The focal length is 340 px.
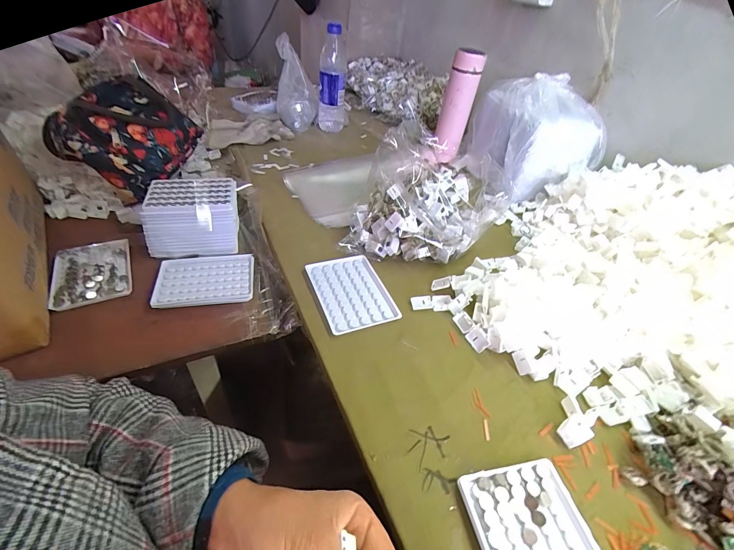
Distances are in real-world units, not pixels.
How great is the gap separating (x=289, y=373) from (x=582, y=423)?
0.916 meters

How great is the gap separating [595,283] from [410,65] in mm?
955

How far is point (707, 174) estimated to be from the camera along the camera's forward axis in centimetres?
52.6

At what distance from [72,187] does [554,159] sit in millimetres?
879

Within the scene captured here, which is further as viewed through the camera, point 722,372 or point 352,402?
point 722,372

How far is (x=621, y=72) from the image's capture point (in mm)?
609

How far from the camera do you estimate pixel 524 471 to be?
0.313 metres

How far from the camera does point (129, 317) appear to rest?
0.445 meters

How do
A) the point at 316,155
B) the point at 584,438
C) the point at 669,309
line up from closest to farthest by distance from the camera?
1. the point at 584,438
2. the point at 669,309
3. the point at 316,155

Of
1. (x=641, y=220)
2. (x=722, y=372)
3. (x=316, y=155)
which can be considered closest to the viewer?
(x=722, y=372)

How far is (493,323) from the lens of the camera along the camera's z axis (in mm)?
409

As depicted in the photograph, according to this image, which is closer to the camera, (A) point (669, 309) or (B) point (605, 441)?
(B) point (605, 441)

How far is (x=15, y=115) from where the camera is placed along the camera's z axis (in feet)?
2.049

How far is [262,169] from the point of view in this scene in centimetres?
68.7

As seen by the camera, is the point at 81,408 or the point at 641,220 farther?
the point at 641,220

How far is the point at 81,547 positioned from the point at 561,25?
0.996 meters

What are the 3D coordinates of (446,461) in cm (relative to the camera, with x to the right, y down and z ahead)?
(7.5, 17.8, 32.3)

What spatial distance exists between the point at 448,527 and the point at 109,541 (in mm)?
241

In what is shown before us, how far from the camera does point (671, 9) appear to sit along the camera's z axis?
53.1cm

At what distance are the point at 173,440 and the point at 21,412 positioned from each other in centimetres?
10.0

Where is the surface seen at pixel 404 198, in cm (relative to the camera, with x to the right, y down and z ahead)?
(5.9, -12.1, 53.7)

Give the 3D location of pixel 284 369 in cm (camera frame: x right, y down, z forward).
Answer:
(-27.0, 30.9, 111.3)

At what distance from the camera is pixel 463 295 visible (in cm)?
45.7
